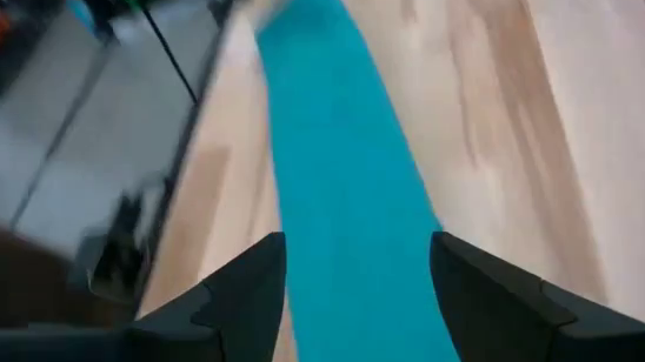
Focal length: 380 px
Query: Please determine how far apart the surface at x=215, y=212 and the surface at x=192, y=275 are. Give it in inches. Just the number.
Result: 2.2
Query: the depth at the surface at x=585, y=192? Give it in inches. Just the number.
Result: 8.7
Query: If I'm looking through this camera, how far away is the surface at x=532, y=290? Give it in inches. Just the number.
Result: 2.7
